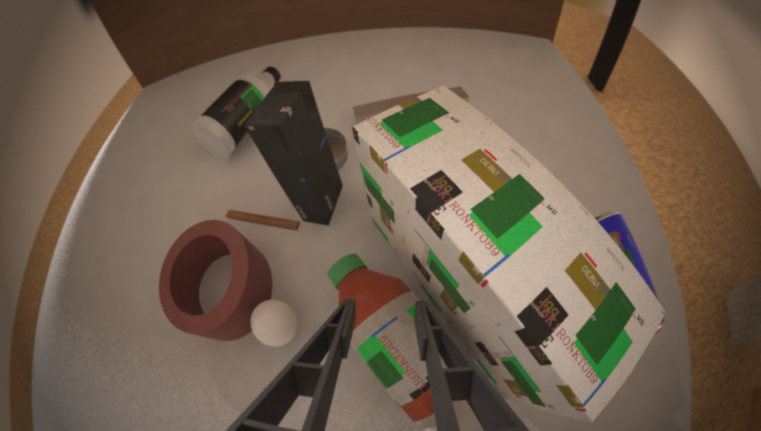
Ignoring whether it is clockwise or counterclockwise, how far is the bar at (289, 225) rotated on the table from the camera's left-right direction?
Approx. 11°
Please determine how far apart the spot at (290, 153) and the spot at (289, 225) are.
Approx. 11.1cm
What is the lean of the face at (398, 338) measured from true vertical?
Approx. 89°
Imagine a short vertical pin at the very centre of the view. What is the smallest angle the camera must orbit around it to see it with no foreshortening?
Approx. 60°
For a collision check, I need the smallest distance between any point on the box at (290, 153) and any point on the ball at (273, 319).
Approx. 8.6cm
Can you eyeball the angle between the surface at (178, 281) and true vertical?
Approx. 0°
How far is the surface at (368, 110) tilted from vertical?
Approx. 89°
